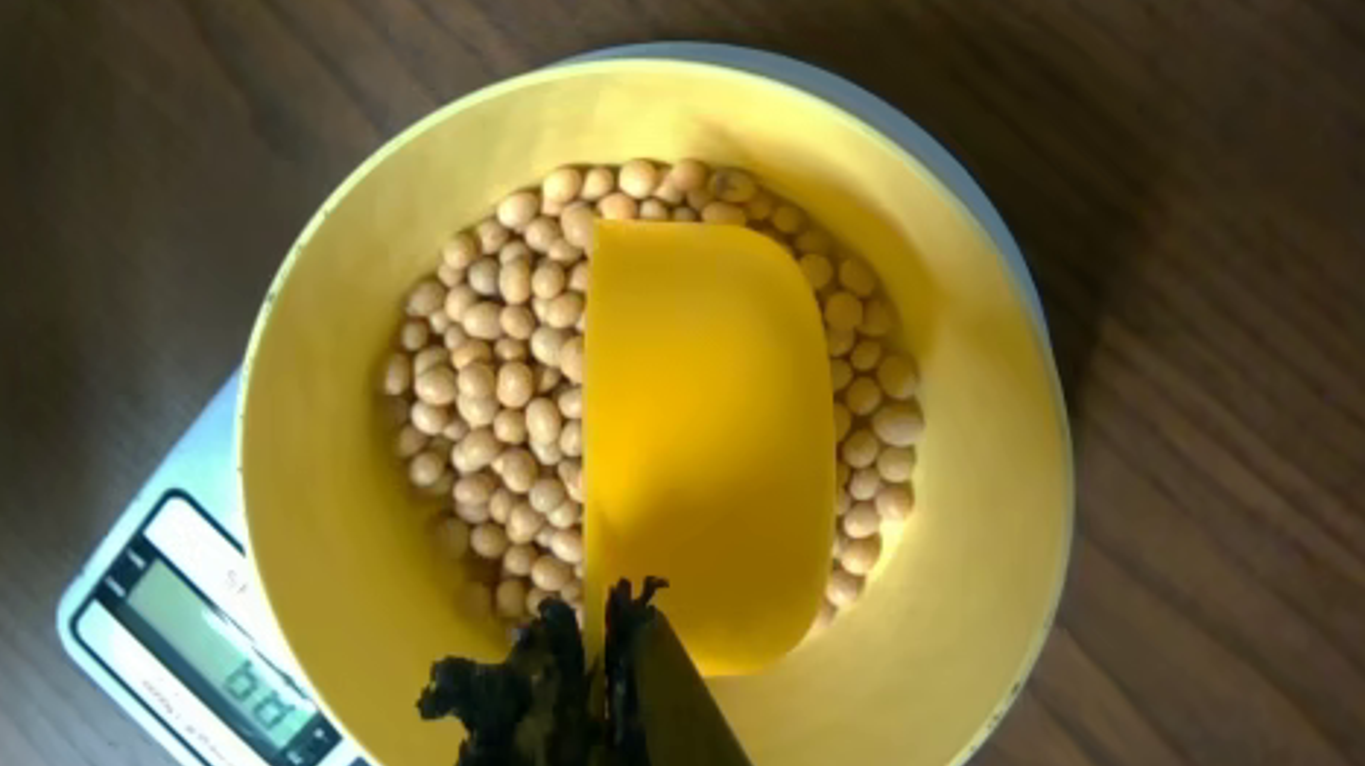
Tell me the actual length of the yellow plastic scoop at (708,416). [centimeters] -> Around 5.8 cm.
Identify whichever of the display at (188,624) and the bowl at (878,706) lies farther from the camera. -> The display.
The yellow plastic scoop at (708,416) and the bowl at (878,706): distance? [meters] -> Around 0.062 m.
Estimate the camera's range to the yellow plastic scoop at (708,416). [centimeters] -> Around 11.5 cm.
